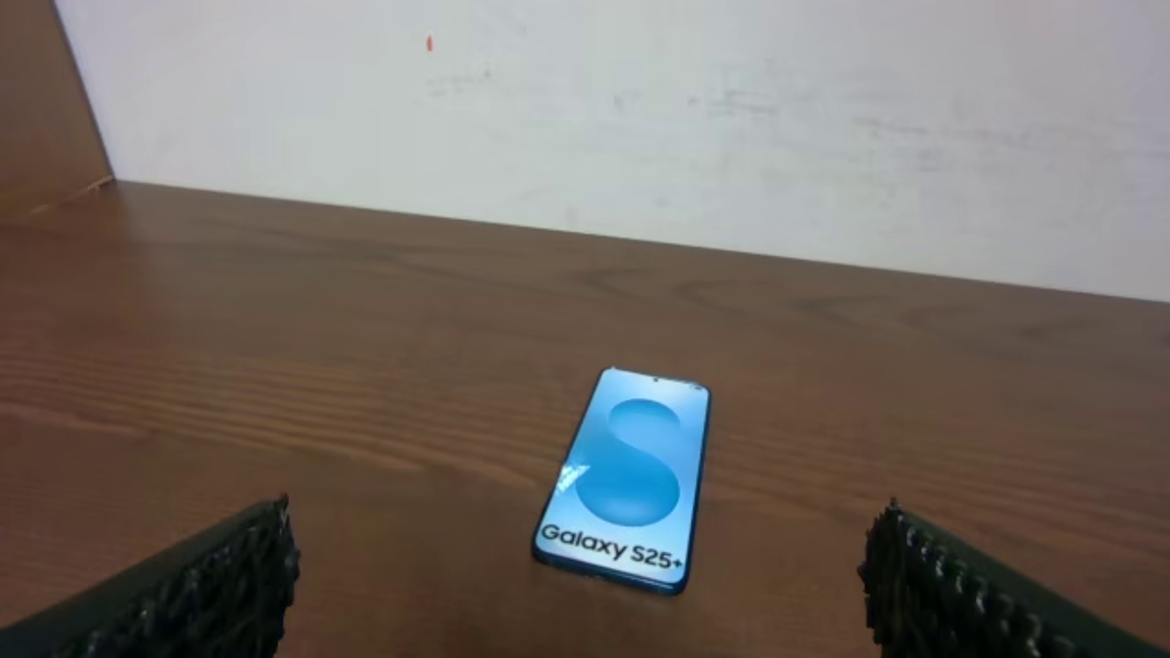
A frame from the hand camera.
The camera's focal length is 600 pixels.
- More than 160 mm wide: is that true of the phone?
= no
